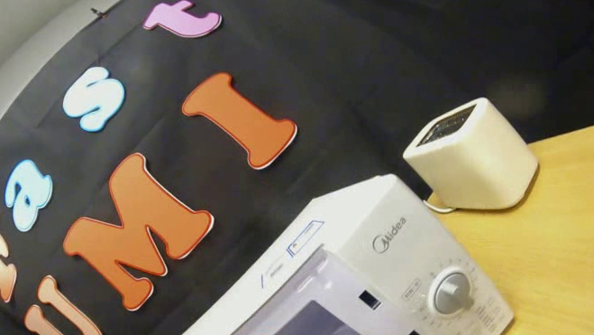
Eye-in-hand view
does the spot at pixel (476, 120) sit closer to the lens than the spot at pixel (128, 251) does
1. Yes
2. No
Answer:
1
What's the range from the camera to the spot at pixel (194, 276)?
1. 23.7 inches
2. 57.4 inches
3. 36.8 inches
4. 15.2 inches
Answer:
1
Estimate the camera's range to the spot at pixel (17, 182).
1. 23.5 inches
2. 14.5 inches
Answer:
1
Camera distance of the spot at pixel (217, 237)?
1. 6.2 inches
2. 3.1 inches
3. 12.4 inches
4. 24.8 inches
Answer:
4
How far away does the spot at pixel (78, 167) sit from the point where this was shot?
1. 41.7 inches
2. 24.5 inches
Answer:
2
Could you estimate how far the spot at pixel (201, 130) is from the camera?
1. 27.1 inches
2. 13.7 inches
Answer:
1
